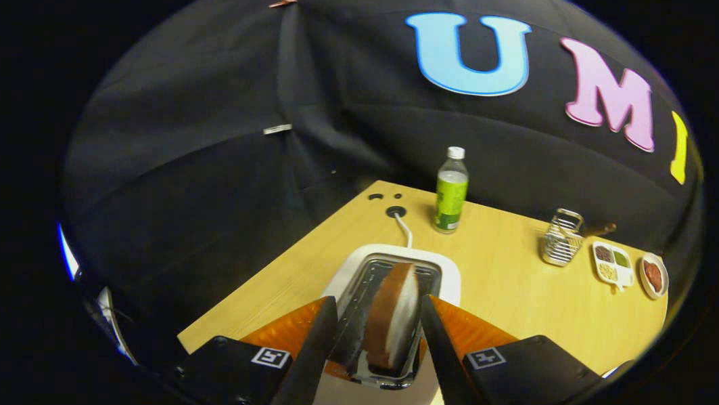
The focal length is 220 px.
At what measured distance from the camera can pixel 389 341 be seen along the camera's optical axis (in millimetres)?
91

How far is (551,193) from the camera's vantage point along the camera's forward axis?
0.428 meters

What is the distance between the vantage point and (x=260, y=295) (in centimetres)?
35.6

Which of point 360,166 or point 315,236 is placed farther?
point 360,166

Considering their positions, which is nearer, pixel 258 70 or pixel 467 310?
pixel 467 310

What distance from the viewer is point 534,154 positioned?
41.4 cm

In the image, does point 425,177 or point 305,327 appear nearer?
point 305,327

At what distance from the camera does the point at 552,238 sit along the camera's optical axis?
324 millimetres

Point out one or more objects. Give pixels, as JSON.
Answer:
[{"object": "white compartment tray", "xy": [613, 263]}, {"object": "small round dish", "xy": [654, 275]}]

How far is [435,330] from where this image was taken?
91mm

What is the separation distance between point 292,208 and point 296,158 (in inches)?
8.25

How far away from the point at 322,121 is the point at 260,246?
21.22 inches

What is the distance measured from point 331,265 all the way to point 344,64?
0.642 m

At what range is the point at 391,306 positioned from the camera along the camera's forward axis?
106mm

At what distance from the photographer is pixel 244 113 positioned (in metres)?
0.573

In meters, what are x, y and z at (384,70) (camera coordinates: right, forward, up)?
(0.056, 0.512, 0.421)

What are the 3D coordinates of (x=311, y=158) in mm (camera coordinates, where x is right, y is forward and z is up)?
(-177, 781, 181)

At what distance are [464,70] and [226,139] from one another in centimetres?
67.8
